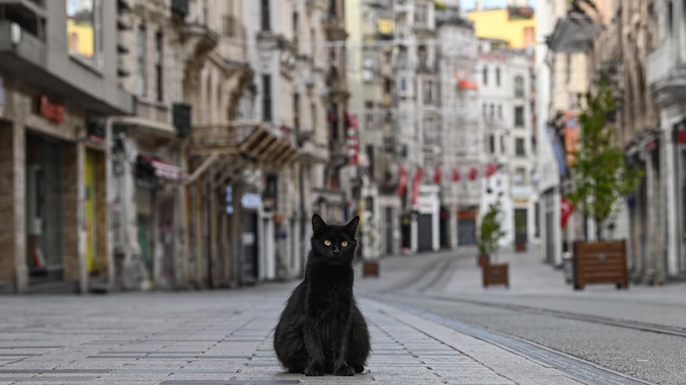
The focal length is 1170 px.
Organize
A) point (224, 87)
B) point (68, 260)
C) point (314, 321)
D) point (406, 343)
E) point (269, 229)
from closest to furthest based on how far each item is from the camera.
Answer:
point (314, 321)
point (406, 343)
point (68, 260)
point (224, 87)
point (269, 229)

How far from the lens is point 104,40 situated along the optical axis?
28.4m

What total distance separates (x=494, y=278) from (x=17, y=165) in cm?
1685

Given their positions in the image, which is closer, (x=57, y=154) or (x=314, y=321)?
(x=314, y=321)

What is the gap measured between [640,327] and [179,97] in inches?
978

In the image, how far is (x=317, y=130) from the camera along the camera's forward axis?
5828 cm

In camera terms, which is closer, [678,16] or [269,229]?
[678,16]

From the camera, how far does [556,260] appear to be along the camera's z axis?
5578cm

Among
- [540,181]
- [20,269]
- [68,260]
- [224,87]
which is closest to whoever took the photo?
[20,269]

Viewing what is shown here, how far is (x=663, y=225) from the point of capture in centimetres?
3344

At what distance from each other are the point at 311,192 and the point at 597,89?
777 inches

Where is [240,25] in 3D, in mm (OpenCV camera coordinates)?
(-3855, -6326, 44188)

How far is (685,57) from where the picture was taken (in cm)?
2995

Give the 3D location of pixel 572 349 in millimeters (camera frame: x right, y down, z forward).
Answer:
(1904, 1308, 9719)

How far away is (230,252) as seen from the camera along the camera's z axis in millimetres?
42188

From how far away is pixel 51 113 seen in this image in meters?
25.0

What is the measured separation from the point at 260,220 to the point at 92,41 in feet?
71.5

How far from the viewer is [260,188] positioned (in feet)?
159

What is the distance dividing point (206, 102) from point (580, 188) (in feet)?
49.1

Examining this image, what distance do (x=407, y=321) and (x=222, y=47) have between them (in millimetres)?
29782

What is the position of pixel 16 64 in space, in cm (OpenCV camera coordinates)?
(-613, -241, 2194)

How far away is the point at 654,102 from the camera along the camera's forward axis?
34.1 metres

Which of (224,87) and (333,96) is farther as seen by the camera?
(333,96)
